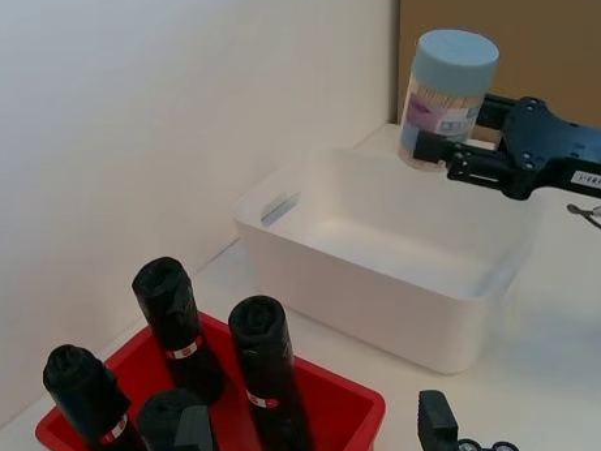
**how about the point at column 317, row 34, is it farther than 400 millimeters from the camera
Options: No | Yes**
Yes

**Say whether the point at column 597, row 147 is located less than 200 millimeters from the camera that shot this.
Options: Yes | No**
No

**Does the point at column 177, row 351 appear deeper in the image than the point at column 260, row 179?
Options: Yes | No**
No

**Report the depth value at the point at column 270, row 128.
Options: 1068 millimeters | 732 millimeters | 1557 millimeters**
732 millimeters

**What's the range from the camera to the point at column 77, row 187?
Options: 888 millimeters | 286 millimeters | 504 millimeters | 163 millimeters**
504 millimeters

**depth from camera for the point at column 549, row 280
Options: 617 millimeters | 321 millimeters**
617 millimeters

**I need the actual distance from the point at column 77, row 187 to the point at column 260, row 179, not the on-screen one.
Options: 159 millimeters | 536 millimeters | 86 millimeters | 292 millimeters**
292 millimeters

